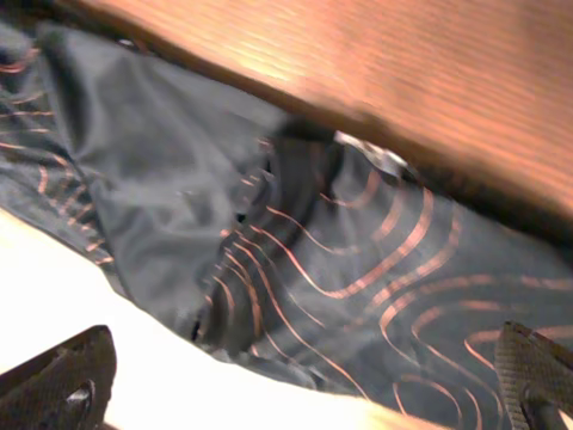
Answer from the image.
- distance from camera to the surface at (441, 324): 21 cm
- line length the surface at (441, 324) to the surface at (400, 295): 3 cm
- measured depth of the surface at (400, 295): 21 cm
